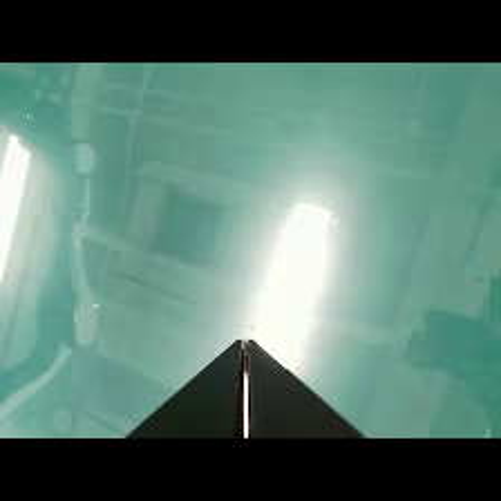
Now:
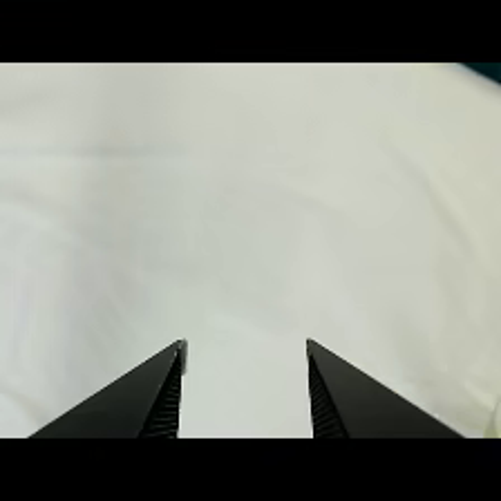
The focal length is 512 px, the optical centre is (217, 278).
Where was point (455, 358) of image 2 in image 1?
out of view
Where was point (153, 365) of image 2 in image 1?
on the gripper
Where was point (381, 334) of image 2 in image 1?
out of view
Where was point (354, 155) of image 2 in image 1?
out of view
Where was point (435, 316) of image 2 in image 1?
out of view
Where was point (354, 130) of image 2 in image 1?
out of view
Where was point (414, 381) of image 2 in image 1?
out of view
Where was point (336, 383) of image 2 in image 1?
on the gripper
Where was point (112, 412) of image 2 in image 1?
on the gripper
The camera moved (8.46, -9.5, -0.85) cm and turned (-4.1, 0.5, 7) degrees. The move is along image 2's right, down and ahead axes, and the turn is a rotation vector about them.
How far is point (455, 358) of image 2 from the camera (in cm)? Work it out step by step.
In image 1: out of view, so can't triangulate
Estimated depth: about 29.7 cm
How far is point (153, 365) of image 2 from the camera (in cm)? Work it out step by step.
In image 1: it moves with the camera, so can't triangulate
Estimated depth: about 14.3 cm
